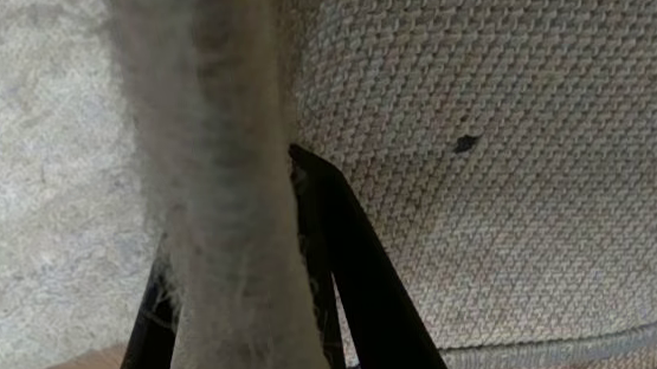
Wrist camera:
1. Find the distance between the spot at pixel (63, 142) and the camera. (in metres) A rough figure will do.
The spot at pixel (63, 142) sits about 0.33 metres away.
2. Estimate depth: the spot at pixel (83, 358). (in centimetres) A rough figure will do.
Approximately 46 centimetres.
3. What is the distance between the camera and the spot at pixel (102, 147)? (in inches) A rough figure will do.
Approximately 13 inches.
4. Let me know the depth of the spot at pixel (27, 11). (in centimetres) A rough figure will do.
Estimated at 29 centimetres.
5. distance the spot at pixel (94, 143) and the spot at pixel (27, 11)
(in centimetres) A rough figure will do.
It comes to 7 centimetres.
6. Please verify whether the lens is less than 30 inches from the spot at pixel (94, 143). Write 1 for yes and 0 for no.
1
